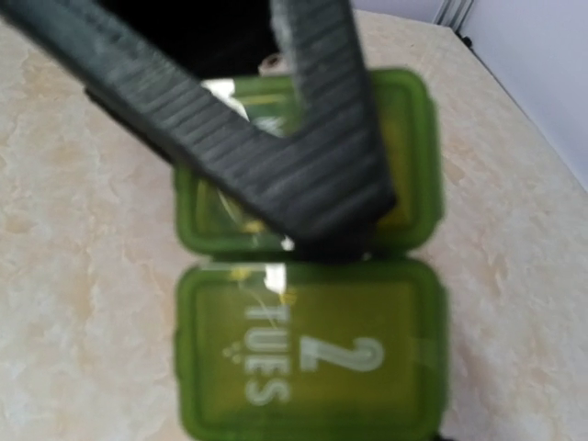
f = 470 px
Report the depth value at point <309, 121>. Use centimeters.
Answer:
The depth is 6 cm.
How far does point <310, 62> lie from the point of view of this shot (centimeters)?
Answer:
The camera is 6 cm from point <310, 62>.
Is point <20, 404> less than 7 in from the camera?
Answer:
No
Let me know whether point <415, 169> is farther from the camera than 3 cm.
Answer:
Yes
